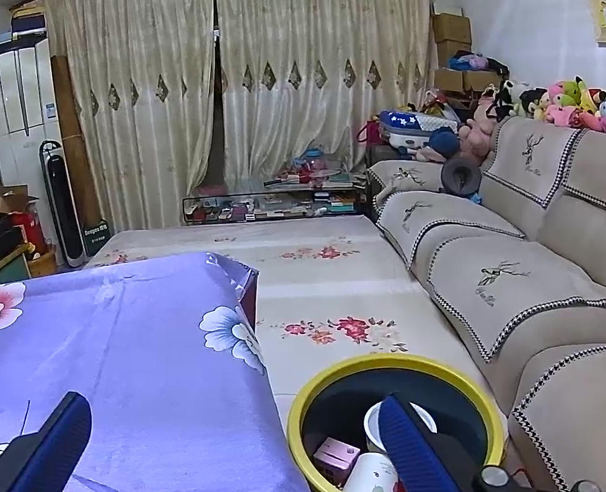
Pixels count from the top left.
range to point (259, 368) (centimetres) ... 38.4
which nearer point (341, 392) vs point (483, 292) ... point (341, 392)
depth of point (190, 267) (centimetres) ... 55.0
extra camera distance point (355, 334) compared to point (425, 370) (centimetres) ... 86.1
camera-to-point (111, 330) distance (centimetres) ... 41.8
